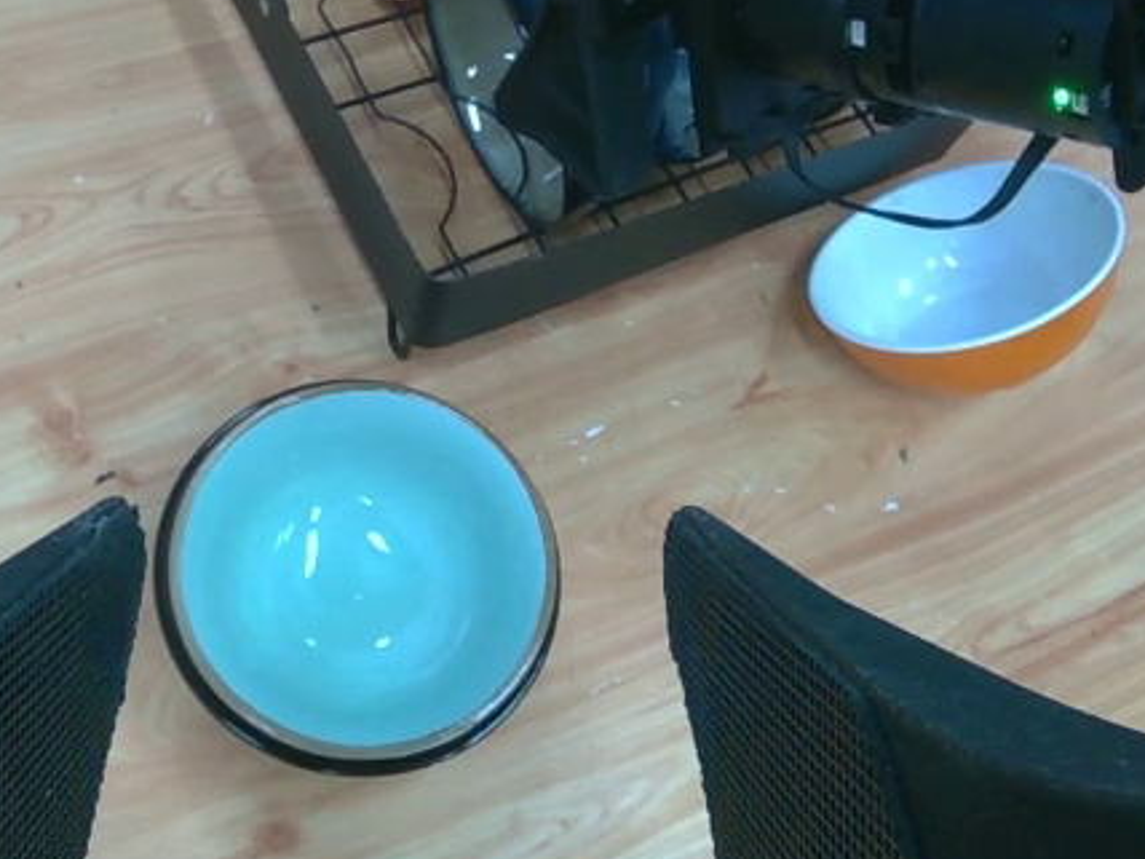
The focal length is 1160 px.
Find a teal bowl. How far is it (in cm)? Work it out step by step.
Position in the image: (357, 549)
Endpoints: (355, 384), (355, 772)
Size in the image = 772 − 384 = 388 px
Physical size ≈ 12.3 cm
Depth = focal length × physical size ÷ size in the image = 1160 × 12.3 ÷ 388 = 36.8 cm
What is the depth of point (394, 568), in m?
0.400
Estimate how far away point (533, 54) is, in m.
0.371
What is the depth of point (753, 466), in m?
0.473
